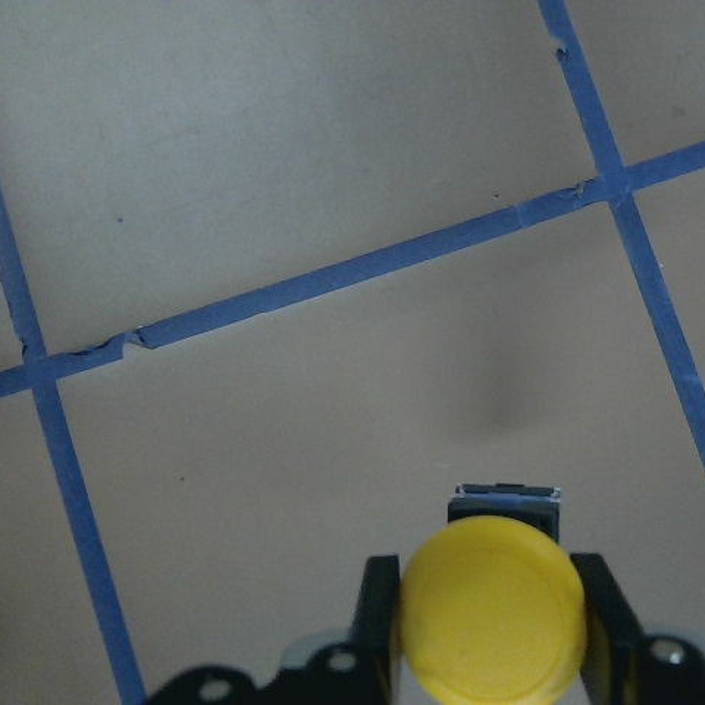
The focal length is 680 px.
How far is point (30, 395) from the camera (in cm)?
27.5
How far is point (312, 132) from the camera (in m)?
0.277
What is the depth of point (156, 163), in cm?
28.0
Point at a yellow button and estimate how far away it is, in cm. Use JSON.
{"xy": [494, 627], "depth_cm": 14.0}
